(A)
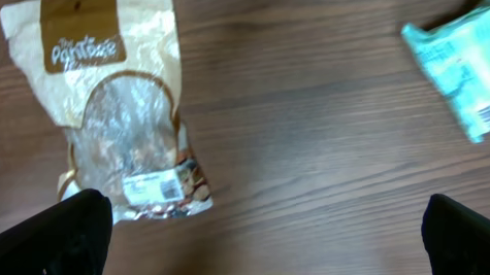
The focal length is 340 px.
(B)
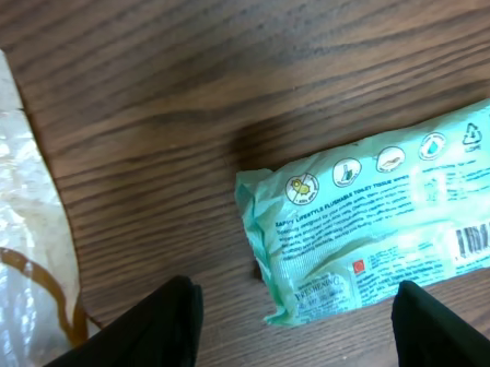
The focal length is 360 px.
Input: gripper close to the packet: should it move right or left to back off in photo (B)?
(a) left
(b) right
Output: a
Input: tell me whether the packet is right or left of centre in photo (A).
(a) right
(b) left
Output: b
